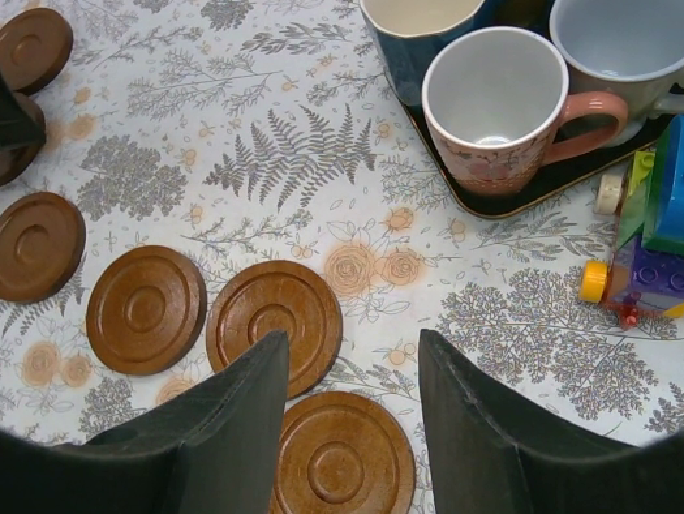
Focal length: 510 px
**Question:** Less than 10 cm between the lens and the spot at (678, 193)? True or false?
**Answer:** False.

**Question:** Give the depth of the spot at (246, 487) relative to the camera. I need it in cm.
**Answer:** Approximately 9.3 cm.

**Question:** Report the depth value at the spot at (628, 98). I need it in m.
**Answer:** Approximately 0.291 m.

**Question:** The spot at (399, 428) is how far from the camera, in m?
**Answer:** Approximately 0.338 m.

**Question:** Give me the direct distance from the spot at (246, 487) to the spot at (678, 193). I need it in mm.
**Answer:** Approximately 228 mm.

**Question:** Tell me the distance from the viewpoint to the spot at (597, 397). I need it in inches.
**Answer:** Approximately 12.6 in.

